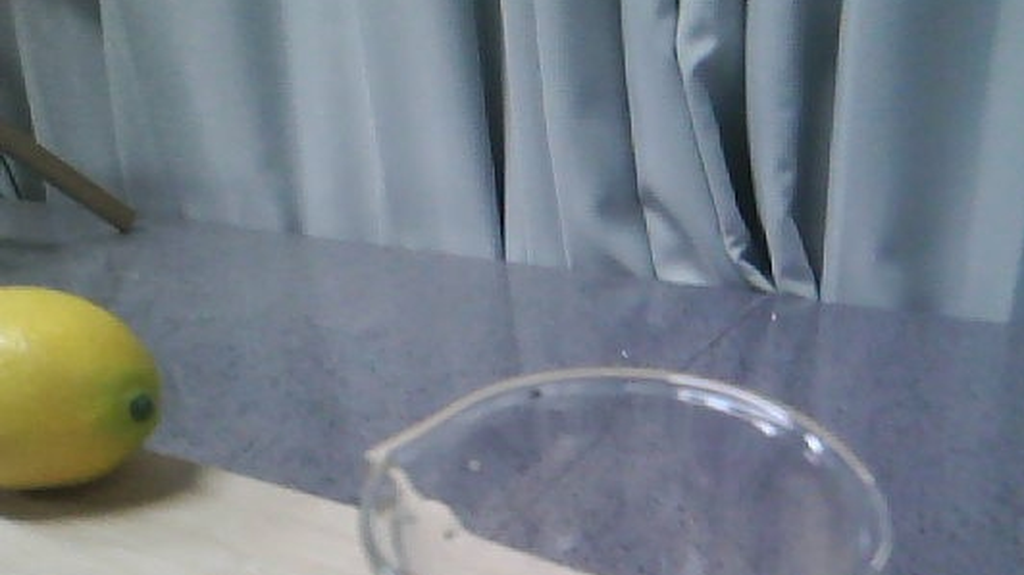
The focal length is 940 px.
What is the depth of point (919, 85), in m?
0.512
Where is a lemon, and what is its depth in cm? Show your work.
Pixel: (79, 375)
Opposite edges: (79, 297), (79, 481)
Size in pixels = 481 − 297 = 184 px
True size ≈ 6.0 cm
Depth = focal length × true size ÷ size in pixels = 940 × 6.0 ÷ 184 = 30.7 cm
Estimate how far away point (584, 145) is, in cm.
60.1
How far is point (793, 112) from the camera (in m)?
0.533
